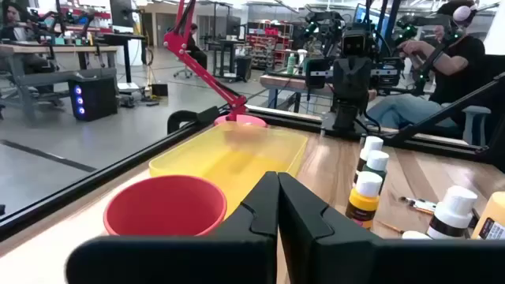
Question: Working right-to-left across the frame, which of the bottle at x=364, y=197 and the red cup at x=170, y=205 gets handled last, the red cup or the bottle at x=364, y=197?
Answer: The red cup

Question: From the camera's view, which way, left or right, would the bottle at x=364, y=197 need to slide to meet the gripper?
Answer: Left

